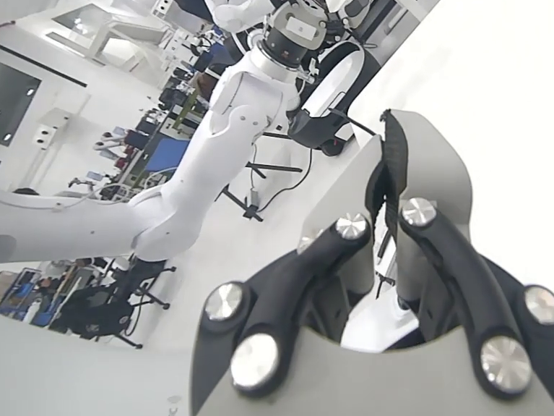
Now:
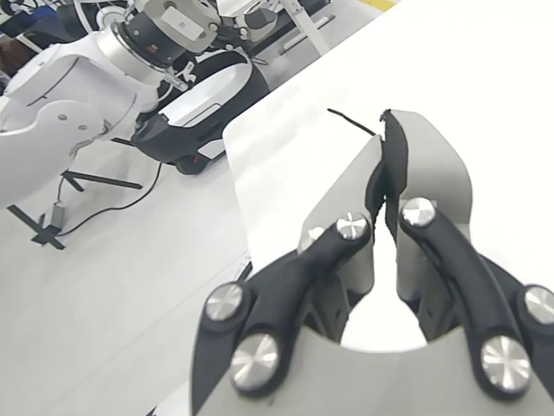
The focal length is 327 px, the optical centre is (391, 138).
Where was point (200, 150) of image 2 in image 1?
[337, 134]
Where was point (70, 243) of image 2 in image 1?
[265, 217]
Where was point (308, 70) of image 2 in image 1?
[407, 42]
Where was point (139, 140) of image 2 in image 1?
[292, 133]
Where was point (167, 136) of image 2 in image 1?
[311, 126]
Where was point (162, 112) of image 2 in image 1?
[304, 107]
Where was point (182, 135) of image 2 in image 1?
[321, 124]
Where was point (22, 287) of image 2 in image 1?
[244, 249]
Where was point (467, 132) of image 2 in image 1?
out of view
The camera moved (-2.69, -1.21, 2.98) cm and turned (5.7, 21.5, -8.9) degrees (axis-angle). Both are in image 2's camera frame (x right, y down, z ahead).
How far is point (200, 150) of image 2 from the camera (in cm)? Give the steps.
In image 1: (337, 134)
Lens distortion: small
Corrected for the turn = (337, 134) rotated by (-5.7, -21.5, 8.9) degrees = (194, 149)
Disparity in x = 194 − 200 = -6 px, too small to triangulate
Estimated depth ≈ 169.4 cm
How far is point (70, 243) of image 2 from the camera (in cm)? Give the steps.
In image 1: (265, 217)
Lens distortion: too large to triangulate
Estimated depth ≈ 191.2 cm
